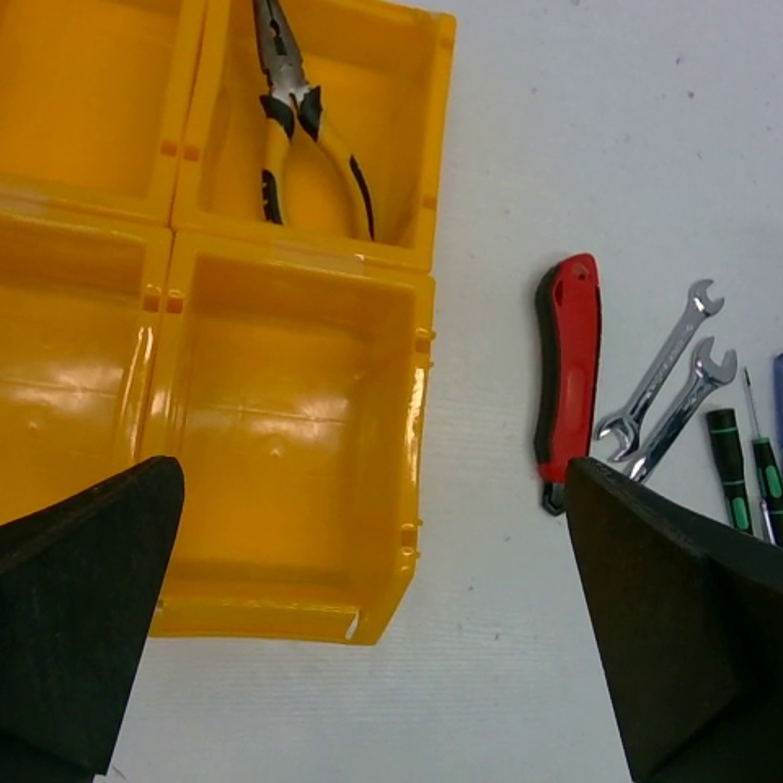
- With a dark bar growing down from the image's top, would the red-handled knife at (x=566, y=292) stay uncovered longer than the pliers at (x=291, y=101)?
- Yes
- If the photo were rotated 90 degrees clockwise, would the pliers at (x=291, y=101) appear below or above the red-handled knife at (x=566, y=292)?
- Above
